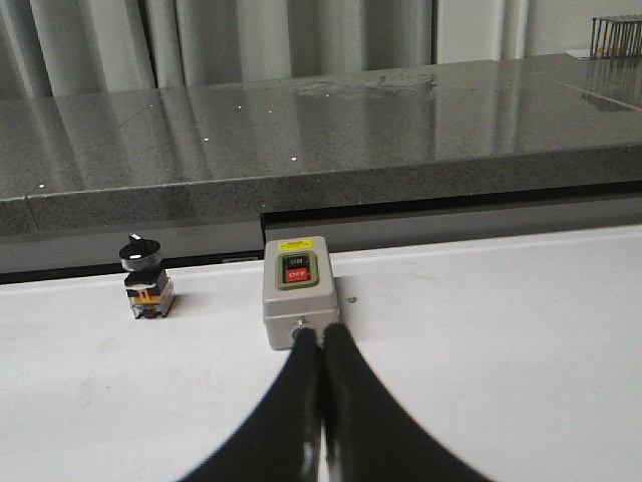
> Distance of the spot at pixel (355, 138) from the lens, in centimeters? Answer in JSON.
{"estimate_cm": 59.8}
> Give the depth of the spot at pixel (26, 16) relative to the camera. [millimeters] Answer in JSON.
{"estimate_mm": 1012}
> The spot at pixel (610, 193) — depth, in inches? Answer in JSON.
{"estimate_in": 21.3}
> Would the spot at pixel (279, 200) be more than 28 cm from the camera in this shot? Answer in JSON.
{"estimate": true}
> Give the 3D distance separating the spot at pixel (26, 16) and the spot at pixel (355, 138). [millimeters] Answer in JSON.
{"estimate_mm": 826}
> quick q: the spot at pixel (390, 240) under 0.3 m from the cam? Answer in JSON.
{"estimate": false}
